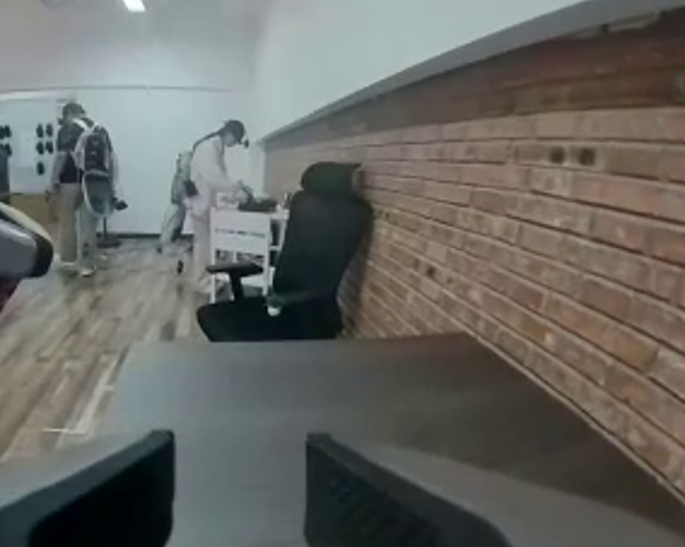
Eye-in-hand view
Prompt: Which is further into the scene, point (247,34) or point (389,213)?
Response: point (247,34)

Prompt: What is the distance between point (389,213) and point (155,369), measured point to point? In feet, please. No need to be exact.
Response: 3 feet

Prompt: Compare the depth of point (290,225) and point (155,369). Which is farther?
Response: point (290,225)

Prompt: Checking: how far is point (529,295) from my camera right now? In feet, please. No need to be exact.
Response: 3 feet

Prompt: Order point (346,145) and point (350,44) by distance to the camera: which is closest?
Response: point (350,44)

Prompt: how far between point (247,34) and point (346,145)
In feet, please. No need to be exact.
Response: 12 feet

